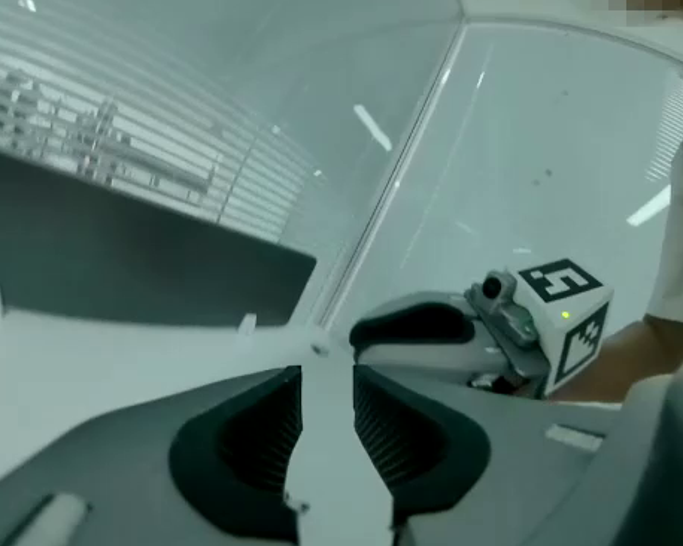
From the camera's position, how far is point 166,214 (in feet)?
1.032

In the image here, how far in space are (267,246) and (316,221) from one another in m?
0.202

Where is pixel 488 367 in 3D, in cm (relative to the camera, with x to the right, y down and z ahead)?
(9.6, 6.3, 13.0)

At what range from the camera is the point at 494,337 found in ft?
0.485

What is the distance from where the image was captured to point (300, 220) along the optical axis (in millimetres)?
608

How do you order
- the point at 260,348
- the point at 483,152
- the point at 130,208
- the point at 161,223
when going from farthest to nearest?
the point at 483,152
the point at 260,348
the point at 161,223
the point at 130,208

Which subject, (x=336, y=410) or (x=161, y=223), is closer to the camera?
(x=161, y=223)

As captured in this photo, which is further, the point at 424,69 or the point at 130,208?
the point at 424,69

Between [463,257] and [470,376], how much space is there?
2.077ft

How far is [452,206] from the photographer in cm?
70.5

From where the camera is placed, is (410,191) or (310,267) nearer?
(310,267)

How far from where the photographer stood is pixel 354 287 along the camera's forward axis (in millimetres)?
882

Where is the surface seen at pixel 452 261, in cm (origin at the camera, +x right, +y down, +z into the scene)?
(36.0, -3.4, 69.3)

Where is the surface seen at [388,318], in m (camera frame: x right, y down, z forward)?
(0.036, 0.035, 0.169)

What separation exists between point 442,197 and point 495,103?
437 mm

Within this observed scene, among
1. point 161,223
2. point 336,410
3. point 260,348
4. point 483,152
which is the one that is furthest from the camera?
point 483,152

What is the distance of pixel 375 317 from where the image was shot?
0.562ft

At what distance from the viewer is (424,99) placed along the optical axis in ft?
2.414

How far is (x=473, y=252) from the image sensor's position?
2.165 ft

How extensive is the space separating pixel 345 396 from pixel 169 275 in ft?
1.614

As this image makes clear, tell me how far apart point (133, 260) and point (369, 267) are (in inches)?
28.48

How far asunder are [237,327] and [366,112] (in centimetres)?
71.5

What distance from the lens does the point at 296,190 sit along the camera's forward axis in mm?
551
